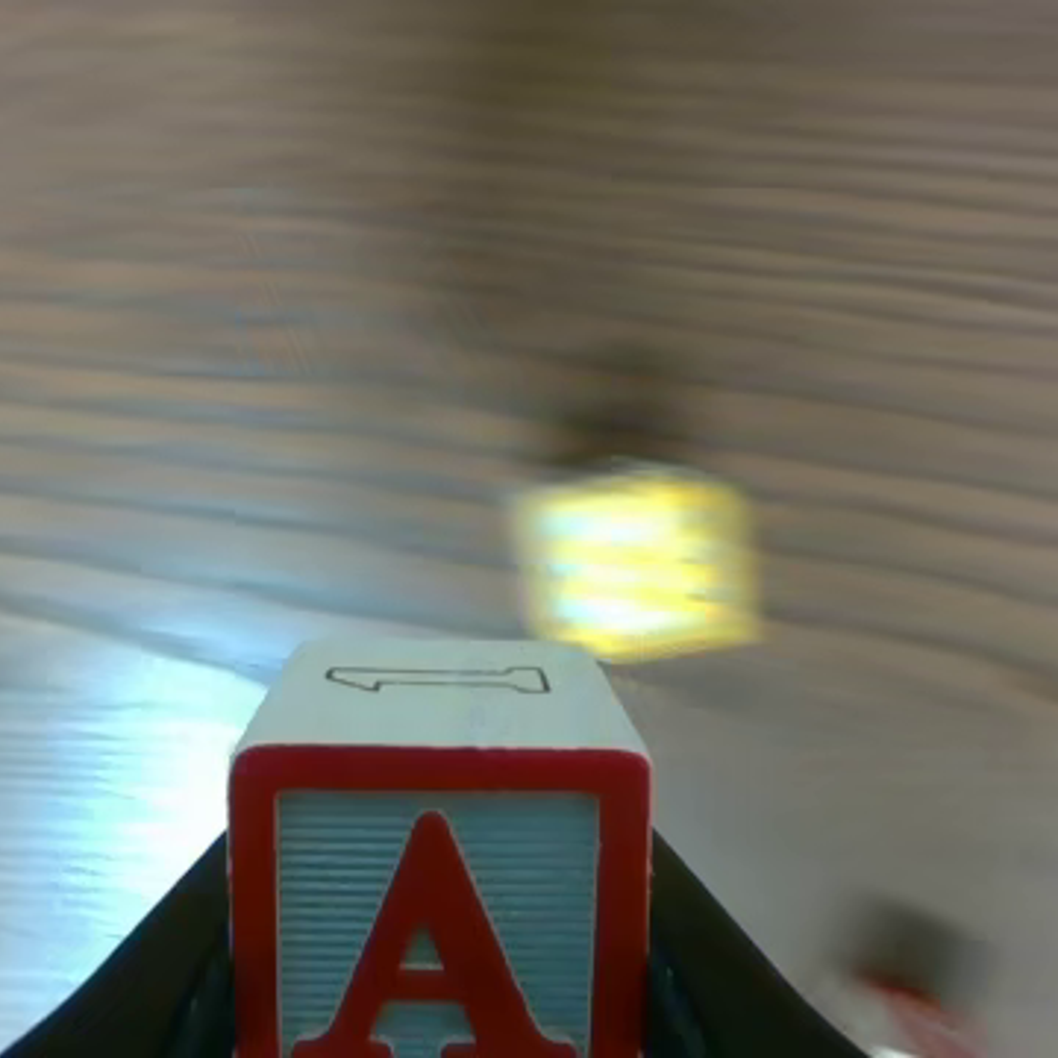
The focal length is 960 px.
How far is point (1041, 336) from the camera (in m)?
0.198
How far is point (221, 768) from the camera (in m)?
0.211
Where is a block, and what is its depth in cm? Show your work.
Position in the image: (439, 783)
Opposite edges: (230, 847), (650, 847)
Apparent size = 650 - 230 = 420 px
Actual size ~ 2.9 cm
Depth = focal length * actual size / apparent size = 960 * 2.9 / 420 = 6.6 cm
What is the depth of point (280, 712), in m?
0.071
